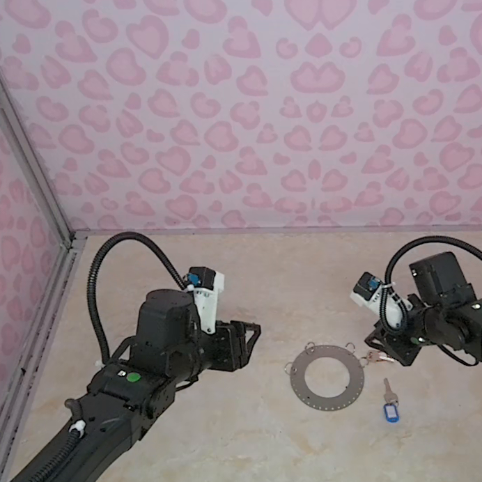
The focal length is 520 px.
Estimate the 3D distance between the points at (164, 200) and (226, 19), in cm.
43.8
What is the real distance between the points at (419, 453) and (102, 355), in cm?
56.1
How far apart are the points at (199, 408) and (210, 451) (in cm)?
8.5
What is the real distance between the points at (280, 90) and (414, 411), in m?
0.650
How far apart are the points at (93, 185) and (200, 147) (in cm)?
27.0
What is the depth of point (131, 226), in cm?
125.0
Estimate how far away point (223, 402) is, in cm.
96.6
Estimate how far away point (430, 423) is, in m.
0.930
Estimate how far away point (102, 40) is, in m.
0.916
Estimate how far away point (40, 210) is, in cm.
116.6
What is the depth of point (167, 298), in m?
0.641
